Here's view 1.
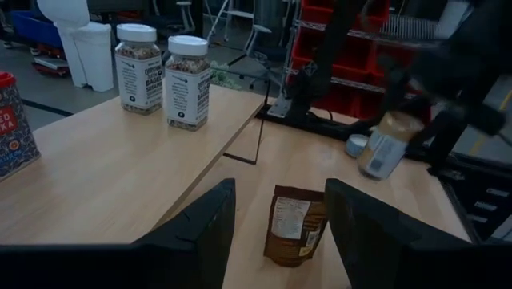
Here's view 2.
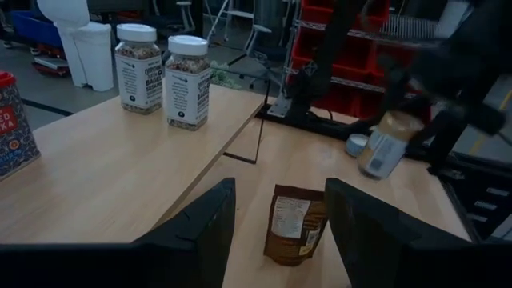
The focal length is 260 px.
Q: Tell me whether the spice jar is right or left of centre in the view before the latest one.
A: Left
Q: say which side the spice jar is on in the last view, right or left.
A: Left
